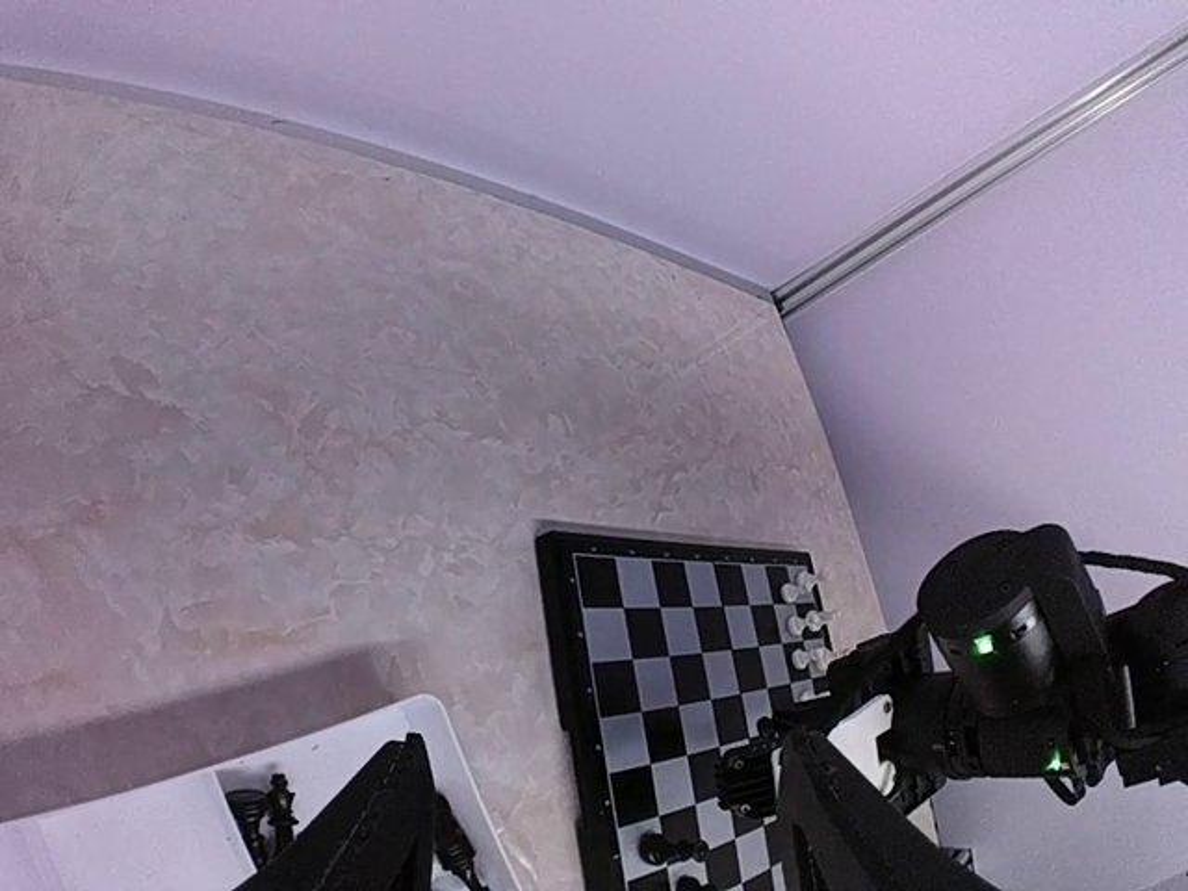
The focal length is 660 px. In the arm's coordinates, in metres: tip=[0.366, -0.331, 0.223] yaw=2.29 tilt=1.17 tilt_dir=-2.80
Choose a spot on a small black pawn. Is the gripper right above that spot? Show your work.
Small black pawn: at (249, 802)
Going straight down, the gripper lands at: (280, 780)
Error right in the picture ≈ -0.014 m
Error up in the picture ≈ -0.012 m
Picture right, in the arm's axes = (cos(yaw), sin(yaw)) = (cos(2.29), sin(2.29)) = (-0.659, 0.752)
Picture up, in the arm's axes = (-sin(yaw), cos(yaw)) = (-0.752, -0.659)
Move = error right × picture right + error up × picture up = -0.014 × (-0.659, 0.752) + (-0.012) × (-0.752, -0.659) = (0.018, -0.003) m
Goal = tip + move = (0.366, -0.331) + (0.018, -0.003) = (0.384, -0.334) m
Distance to move = √(0.018² + (-0.003)²) = 0.018 m
Lined up (within 0.02 m)? 0.018 < 0.02, so yes
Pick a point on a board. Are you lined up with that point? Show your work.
Board: at (674, 645)
Going straight down, the gripper lands at: (280, 780)
Error right in the picture ≈ 0.227 m
Error up in the picture ≈ 0.103 m
Picture right, in the arm's axes = (cos(yaw), sin(yaw)) = (cos(2.29), sin(2.29)) = (-0.659, 0.752)
Picture up, in the arm's axes = (-sin(yaw), cos(yaw)) = (-0.752, -0.659)
Move = error right × picture right + error up × picture up = 0.227 × (-0.659, 0.752) + 0.103 × (-0.752, -0.659) = (-0.227, 0.103) m
Goal = tip + move = (0.366, -0.331) + (-0.227, 0.103) = (0.139, -0.228) m
Distance to move = √((-0.227)² + 0.103²) = 0.249 m
Lined up (within 0.02 m)? 0.249 ≥ 0.02, so no
